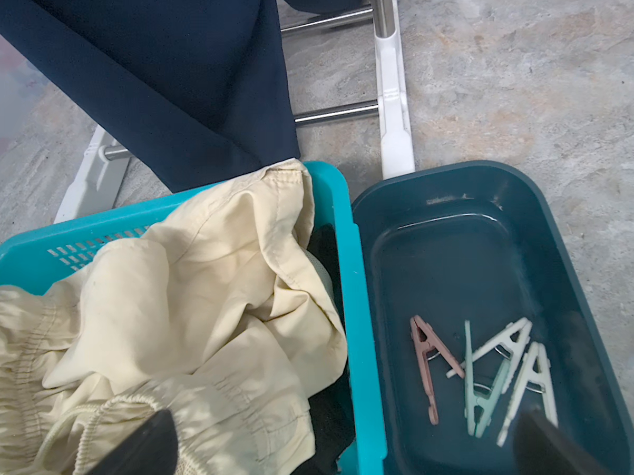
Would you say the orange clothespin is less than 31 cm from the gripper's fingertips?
Yep
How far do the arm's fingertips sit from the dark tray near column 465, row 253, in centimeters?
26.7 cm
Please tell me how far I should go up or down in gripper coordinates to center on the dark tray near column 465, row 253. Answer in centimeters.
Down: 8.3 cm
